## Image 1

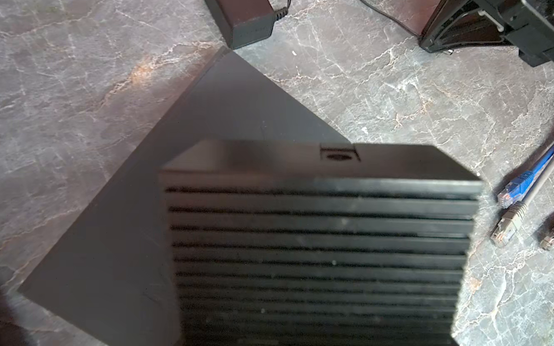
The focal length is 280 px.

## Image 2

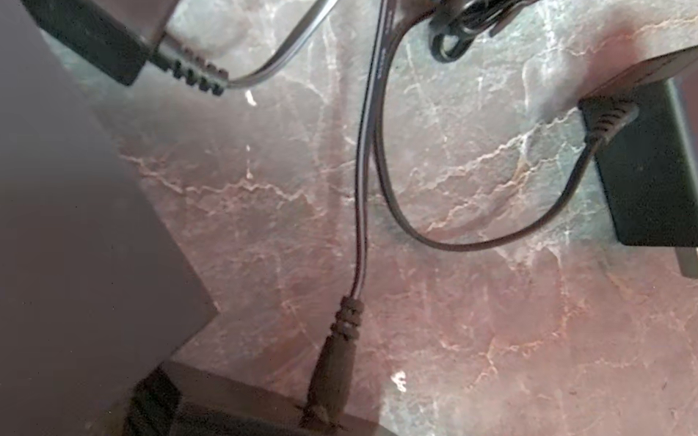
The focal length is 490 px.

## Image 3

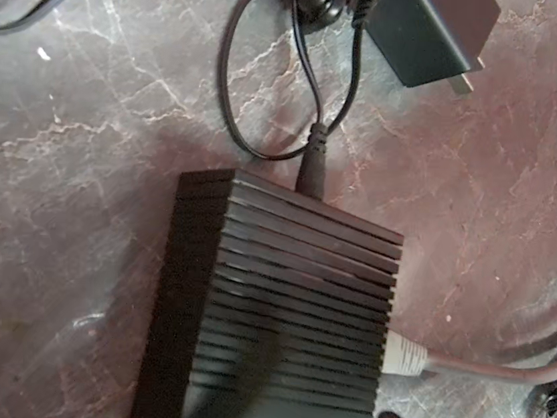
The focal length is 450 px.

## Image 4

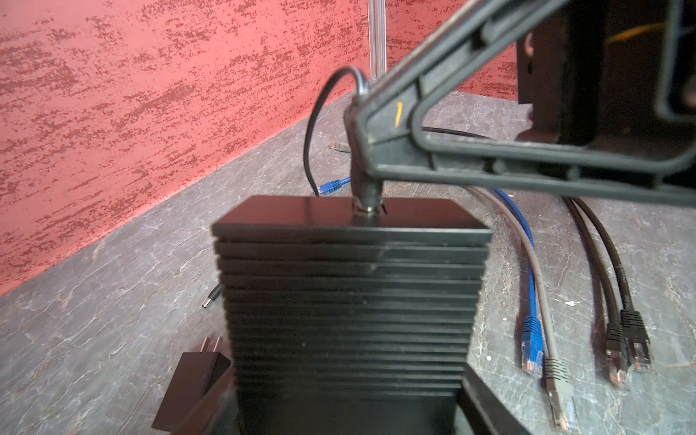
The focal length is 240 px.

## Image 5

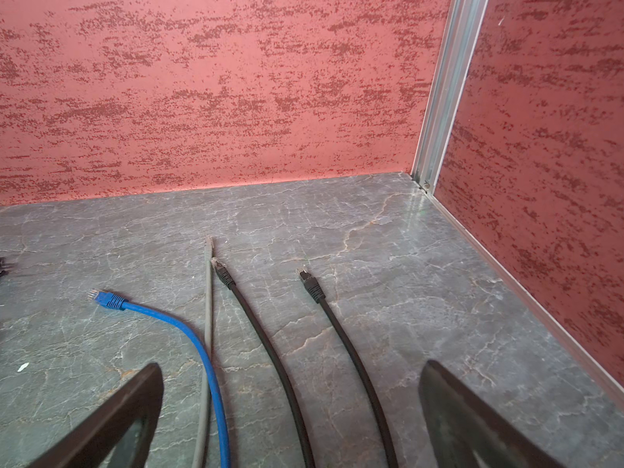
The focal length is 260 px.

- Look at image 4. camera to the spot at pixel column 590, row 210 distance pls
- 27.5 centimetres
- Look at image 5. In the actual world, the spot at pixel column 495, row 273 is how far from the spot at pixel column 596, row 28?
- 22.2 centimetres
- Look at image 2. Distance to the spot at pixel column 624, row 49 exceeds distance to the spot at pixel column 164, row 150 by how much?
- 9.2 centimetres
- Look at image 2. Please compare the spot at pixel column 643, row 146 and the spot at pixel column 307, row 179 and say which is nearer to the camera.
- the spot at pixel column 307, row 179
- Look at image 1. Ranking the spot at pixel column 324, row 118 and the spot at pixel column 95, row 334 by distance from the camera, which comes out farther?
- the spot at pixel column 324, row 118
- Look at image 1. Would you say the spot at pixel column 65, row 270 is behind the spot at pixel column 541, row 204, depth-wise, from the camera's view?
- no
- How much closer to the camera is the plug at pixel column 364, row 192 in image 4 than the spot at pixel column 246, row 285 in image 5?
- 21.6 centimetres
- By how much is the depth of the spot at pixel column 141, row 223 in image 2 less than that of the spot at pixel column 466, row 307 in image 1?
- 12.9 centimetres
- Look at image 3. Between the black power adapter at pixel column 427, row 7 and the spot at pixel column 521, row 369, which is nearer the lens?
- the black power adapter at pixel column 427, row 7
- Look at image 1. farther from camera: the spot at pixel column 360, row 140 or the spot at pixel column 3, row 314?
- the spot at pixel column 360, row 140
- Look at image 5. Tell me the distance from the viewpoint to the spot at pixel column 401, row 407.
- 19.6 centimetres
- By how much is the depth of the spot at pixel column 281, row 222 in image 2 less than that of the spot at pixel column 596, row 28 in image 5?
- 13.3 centimetres
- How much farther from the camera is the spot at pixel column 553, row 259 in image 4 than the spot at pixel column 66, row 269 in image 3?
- 14.1 centimetres
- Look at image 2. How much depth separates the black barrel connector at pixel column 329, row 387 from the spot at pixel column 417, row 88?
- 3.4 centimetres
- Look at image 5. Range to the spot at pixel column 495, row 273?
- 29.5 centimetres
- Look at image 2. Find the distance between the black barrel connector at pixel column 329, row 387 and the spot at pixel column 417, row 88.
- 7.9 centimetres
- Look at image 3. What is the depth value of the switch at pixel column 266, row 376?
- 12.5 centimetres
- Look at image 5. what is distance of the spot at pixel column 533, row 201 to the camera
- 32.4 centimetres
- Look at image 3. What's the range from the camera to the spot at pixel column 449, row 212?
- 22.3 centimetres
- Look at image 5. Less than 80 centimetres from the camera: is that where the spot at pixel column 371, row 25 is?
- yes
